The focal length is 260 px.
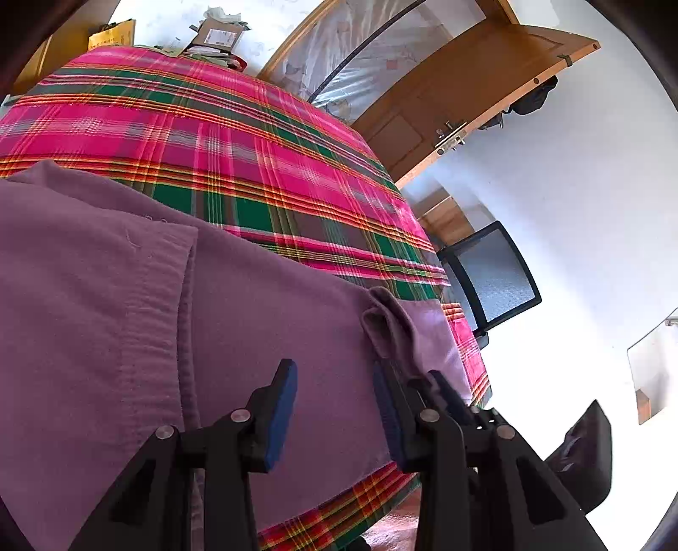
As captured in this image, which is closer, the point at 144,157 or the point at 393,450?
the point at 393,450

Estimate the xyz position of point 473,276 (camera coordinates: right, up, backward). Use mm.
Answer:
(633, 95, -1084)

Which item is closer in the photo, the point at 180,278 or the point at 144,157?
the point at 180,278

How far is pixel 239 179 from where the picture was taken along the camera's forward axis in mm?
223

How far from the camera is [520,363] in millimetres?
964

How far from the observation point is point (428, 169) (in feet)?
4.45

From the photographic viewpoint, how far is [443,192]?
1.28 m

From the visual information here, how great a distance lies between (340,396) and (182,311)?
117mm

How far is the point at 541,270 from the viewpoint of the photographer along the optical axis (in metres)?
0.91

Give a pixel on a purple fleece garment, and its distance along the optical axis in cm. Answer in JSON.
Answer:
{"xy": [127, 297], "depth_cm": 9.2}

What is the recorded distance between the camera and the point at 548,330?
0.87 metres

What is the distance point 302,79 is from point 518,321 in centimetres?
183.4

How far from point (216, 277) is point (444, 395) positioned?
0.18 metres

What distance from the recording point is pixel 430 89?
3.368 feet

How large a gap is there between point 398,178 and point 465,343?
0.82m

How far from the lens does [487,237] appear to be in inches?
41.00

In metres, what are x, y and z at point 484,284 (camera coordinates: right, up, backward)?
(0.674, 0.059, -1.046)

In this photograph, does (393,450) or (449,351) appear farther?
(449,351)
